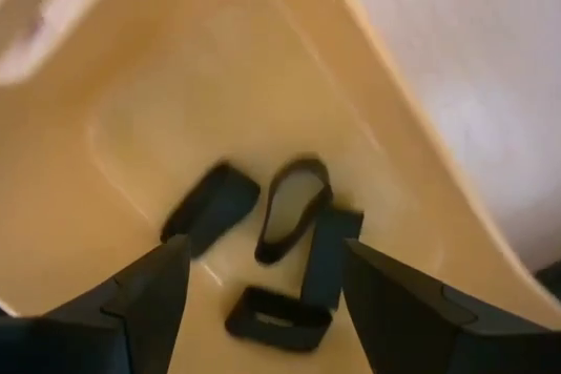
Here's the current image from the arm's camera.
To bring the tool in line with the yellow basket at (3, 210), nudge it left.
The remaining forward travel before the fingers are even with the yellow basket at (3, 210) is 0.017 m.
